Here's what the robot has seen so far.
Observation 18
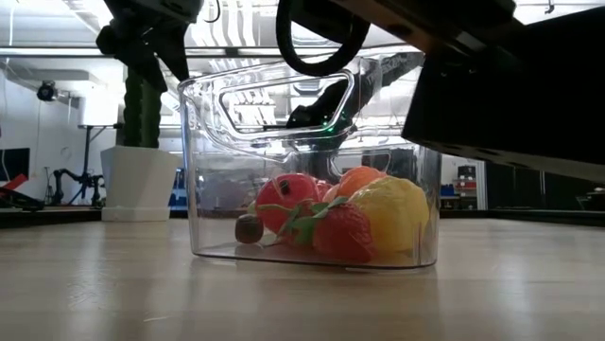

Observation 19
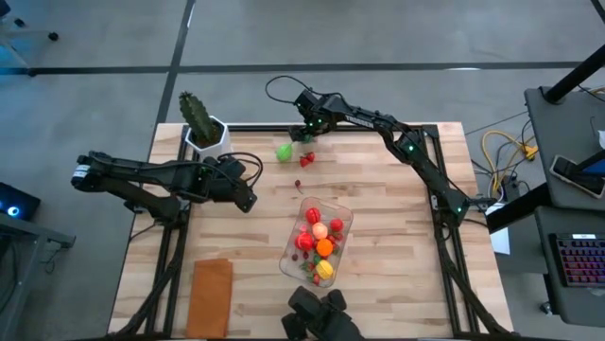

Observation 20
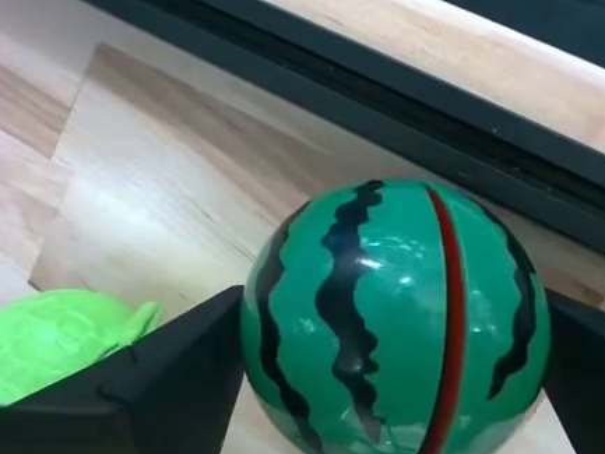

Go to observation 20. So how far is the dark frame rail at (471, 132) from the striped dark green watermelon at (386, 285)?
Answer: Roughly 5.3 cm
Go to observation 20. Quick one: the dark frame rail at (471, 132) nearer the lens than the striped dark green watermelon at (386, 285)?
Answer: No
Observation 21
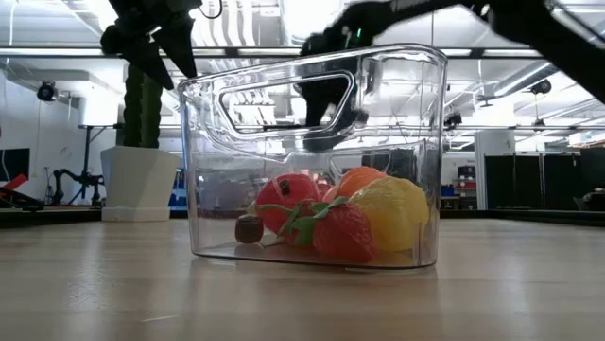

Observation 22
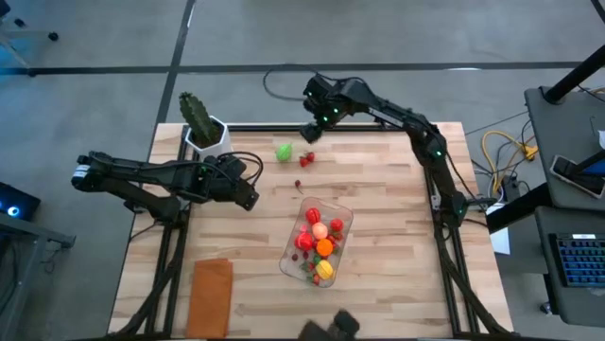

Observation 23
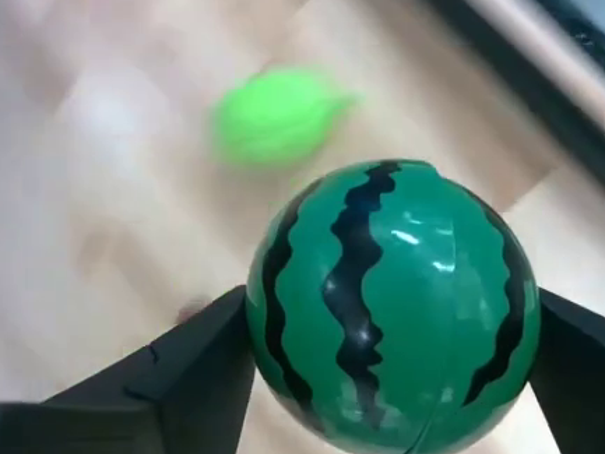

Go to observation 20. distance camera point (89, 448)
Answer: Roughly 5.2 cm
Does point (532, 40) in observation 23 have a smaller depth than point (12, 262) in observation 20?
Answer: No
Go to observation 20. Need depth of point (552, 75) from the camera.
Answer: Roughly 11.0 cm
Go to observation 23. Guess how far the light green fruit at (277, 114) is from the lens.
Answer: Roughly 23.3 cm
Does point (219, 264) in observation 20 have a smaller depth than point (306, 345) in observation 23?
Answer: No
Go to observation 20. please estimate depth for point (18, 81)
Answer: Roughly 17.6 cm
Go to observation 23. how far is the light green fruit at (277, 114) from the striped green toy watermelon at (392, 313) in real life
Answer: Roughly 17.9 cm
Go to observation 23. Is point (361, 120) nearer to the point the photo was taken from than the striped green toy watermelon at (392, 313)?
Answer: No
